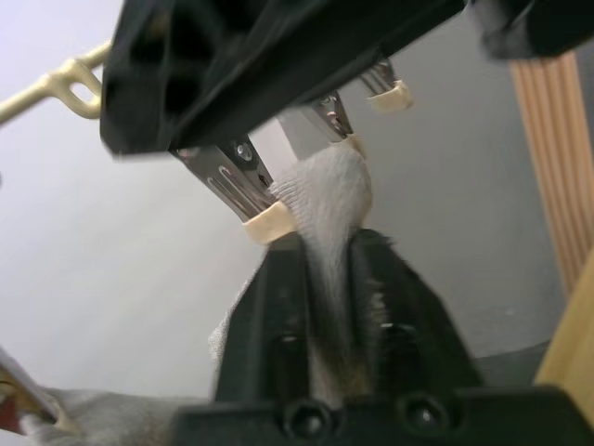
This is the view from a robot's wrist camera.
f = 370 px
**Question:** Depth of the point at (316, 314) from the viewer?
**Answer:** That's 8.8 centimeters.

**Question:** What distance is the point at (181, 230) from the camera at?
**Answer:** It's 80.9 centimeters away.

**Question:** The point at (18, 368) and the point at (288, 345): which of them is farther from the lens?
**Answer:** The point at (18, 368) is farther.

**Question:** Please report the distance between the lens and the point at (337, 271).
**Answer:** I'd estimate 9.0 centimeters.

